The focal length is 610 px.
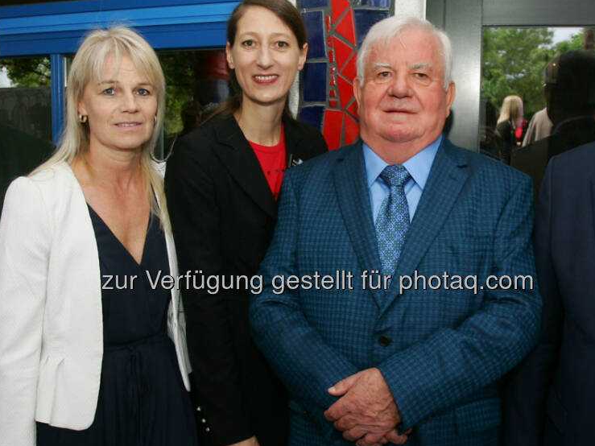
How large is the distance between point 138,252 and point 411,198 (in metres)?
0.76

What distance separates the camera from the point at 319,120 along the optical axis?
2.42 metres

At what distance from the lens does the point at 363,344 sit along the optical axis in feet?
4.99

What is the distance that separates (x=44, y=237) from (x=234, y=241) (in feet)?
1.59

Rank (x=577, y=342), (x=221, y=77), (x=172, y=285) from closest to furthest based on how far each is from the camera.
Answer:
(x=577, y=342), (x=172, y=285), (x=221, y=77)

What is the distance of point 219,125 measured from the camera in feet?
5.91

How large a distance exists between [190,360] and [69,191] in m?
0.56

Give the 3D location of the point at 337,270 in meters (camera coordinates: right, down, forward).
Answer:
(0.11, 0.12, 1.56)

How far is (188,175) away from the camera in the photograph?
1.69 m

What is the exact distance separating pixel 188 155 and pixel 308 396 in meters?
0.74

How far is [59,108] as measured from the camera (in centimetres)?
309

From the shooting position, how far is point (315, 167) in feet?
5.54

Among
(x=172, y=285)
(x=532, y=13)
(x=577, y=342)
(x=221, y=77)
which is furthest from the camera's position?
(x=221, y=77)

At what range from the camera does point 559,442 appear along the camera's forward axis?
146 centimetres

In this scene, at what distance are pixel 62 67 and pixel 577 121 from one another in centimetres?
241

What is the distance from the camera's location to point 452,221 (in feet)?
4.96

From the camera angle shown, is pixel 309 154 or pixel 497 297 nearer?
pixel 497 297

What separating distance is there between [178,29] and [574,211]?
1.98 metres

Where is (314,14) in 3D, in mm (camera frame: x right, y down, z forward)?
(69, -820, 2377)

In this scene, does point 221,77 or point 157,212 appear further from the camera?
point 221,77

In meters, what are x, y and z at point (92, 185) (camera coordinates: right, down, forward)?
(-0.56, -0.10, 1.69)

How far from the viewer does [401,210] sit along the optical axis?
5.21ft

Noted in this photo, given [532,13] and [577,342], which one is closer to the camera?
[577,342]
